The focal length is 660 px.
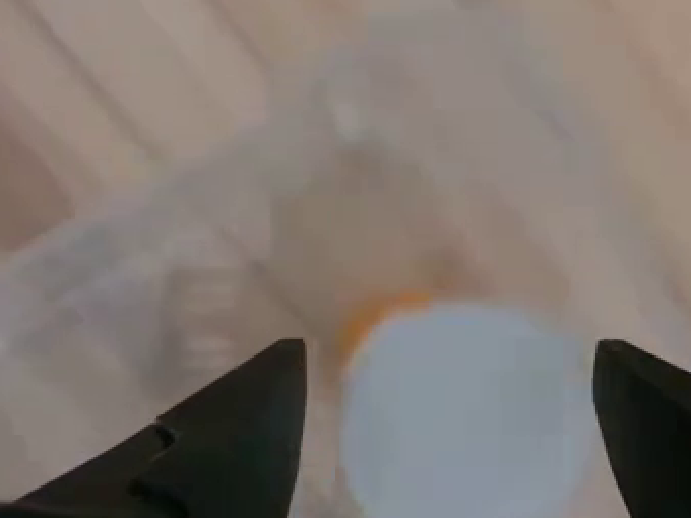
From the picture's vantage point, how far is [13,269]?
0.602ft

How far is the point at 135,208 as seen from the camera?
184 millimetres

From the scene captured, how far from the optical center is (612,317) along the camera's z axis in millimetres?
192

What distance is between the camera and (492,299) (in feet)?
0.621

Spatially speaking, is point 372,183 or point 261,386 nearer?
point 261,386

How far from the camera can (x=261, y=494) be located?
0.083 m

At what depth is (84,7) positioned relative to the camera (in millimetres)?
180

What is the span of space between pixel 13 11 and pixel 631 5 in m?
0.173

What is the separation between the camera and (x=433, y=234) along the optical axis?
188 millimetres

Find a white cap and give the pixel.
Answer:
[460,429]

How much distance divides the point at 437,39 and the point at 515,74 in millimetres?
25

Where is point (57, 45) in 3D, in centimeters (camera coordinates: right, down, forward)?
(-7.6, -5.7, 18.1)

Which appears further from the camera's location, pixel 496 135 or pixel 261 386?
pixel 496 135

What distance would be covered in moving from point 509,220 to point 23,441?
0.487 ft

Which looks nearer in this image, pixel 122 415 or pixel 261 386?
pixel 261 386

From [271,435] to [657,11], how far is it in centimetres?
17.4

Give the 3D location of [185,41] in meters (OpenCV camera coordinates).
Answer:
(-0.043, -0.059, 0.182)

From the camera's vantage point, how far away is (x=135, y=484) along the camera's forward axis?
62mm
